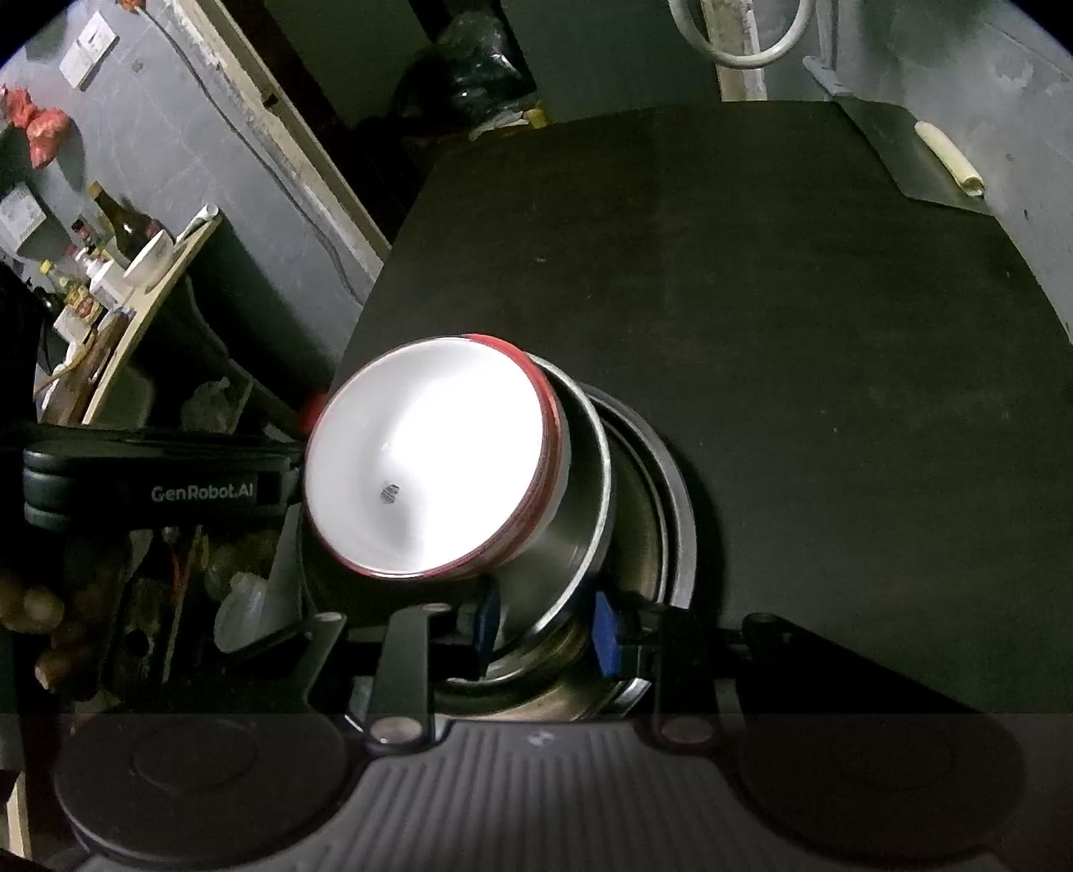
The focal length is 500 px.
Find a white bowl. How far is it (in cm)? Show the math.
Position in the image: (426, 458)
Edge pixels: (330, 550), (520, 367)
Apparent span = sqrt((520 - 330)^2 + (550 - 367)^2) = 264 px
True span ≈ 7.6 cm
Distance = focal length * true span / apparent span = 500 * 7.6 / 264 = 14.4 cm
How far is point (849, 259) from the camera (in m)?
0.231
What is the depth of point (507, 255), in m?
0.320
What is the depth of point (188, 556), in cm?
86.4
